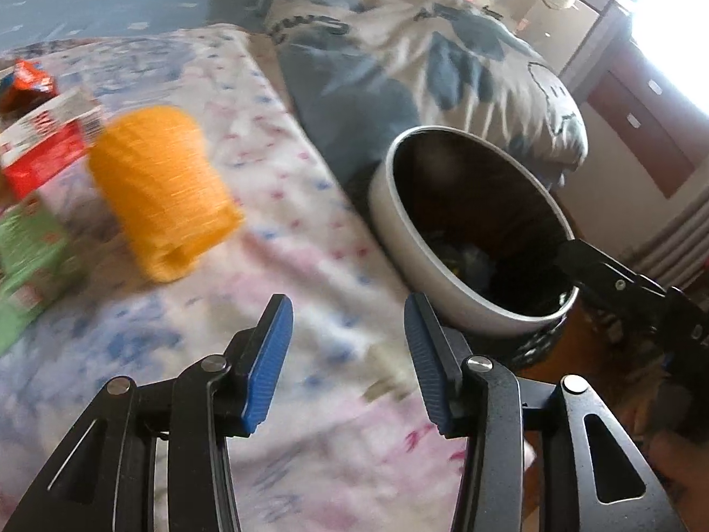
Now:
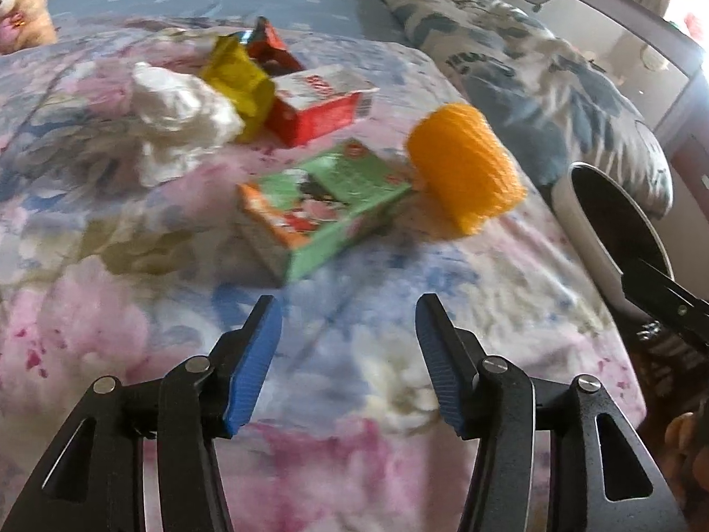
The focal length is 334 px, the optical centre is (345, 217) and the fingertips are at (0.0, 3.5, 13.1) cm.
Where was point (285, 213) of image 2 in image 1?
out of view
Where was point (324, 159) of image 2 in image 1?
[4, 225]
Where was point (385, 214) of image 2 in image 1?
[62, 275]
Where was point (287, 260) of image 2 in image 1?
out of view
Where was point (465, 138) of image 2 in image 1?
[112, 163]
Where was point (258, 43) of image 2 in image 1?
[12, 87]
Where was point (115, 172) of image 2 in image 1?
out of view
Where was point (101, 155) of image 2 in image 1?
out of view
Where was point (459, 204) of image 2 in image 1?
[139, 247]
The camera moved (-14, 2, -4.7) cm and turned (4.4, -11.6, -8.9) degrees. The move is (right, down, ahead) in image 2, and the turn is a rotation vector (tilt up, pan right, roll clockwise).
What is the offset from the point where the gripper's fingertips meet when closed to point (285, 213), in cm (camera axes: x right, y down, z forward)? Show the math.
In image 1: out of view, so can't triangulate
Depth by eye ≈ 15.1 cm
Right of the camera = (x - centre x) * depth / focal length = (285 - 345) * 15.1 / 334 = -2.7 cm
Down from the camera = (y - centre y) * depth / focal length = (213 - 217) * 15.1 / 334 = -0.2 cm
From the fingertips = (right, down, depth) - fingertips = (-2.7, -0.2, 15.1) - (0.0, 3.5, 13.1) = (-2.7, -3.7, 2.0) cm
Would closing now pinch that exact spot? no
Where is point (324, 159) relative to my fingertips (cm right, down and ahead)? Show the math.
In image 1: (4, 225)
Lens distortion: too large to triangulate
Depth by eye ≈ 18.3 cm
Right of the camera = (x - centre x) * depth / focal length = (324 - 345) * 18.3 / 334 = -1.2 cm
Down from the camera = (y - centre y) * depth / focal length = (159 - 217) * 18.3 / 334 = -3.2 cm
From the fingertips = (right, down, depth) - fingertips = (-1.2, -3.2, 18.3) - (0.0, 3.5, 13.1) = (-1.2, -6.7, 5.2) cm
Would closing now pinch that exact spot? no
